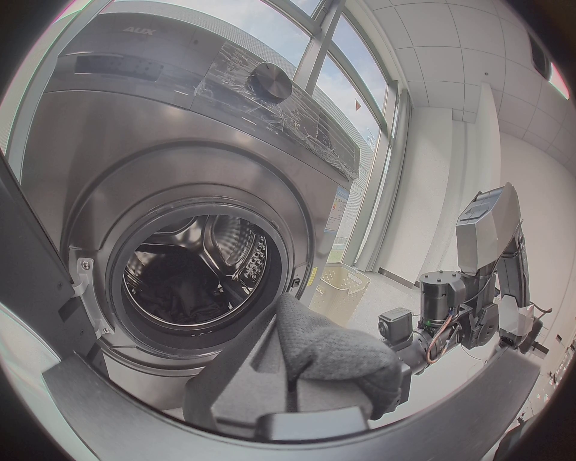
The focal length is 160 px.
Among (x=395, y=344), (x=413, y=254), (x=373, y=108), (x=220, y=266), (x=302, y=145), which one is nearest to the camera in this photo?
(x=395, y=344)

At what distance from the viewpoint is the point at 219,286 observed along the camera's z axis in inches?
21.07

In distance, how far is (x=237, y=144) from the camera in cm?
17.6

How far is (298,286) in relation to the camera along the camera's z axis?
1.248 ft

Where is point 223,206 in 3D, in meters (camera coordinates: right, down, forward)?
(-0.086, -0.031, 0.198)

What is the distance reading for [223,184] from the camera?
0.195 meters

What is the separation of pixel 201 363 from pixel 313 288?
1.134ft

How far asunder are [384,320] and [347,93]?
1761 mm

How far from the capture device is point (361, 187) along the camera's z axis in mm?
1756

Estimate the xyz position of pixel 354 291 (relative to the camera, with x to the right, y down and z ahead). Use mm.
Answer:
(331, 312, 716)

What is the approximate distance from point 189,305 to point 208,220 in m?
0.254

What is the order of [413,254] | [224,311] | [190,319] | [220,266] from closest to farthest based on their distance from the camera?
[190,319], [224,311], [220,266], [413,254]

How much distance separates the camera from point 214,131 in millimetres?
153

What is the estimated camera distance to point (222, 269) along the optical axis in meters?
0.553

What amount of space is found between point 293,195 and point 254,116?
14.5cm

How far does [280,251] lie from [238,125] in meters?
0.219

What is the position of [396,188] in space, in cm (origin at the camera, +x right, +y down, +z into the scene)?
(150.1, -56.9, 185.8)

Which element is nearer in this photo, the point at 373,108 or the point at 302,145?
the point at 302,145

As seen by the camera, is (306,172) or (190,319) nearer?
(306,172)

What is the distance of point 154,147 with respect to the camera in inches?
4.73

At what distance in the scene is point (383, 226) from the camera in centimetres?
192.1

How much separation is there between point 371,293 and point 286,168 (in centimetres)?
163.7

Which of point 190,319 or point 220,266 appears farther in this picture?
point 220,266
